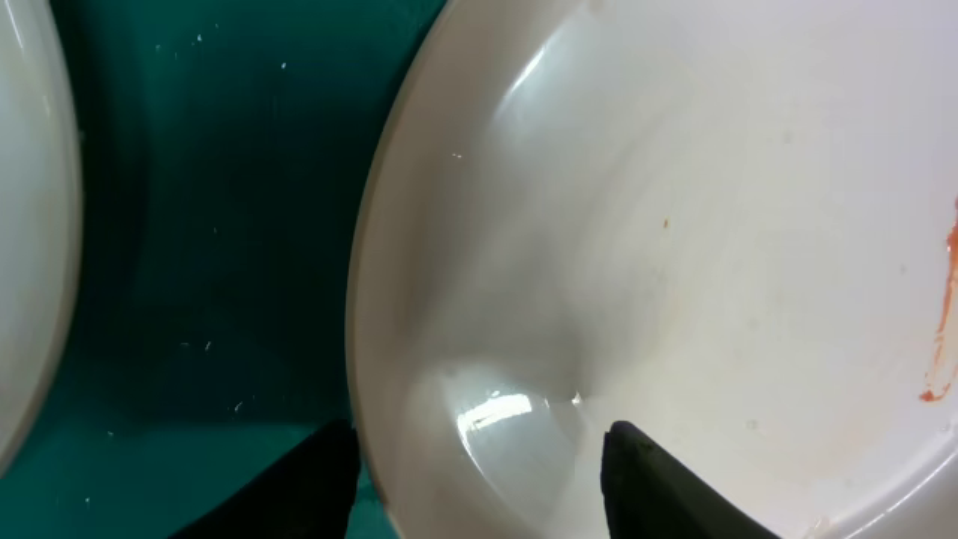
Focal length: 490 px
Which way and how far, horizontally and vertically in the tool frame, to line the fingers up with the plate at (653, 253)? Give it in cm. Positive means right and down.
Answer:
[3.7, -3.0]
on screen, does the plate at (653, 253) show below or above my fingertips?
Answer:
above
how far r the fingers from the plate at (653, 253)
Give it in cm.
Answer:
5.3
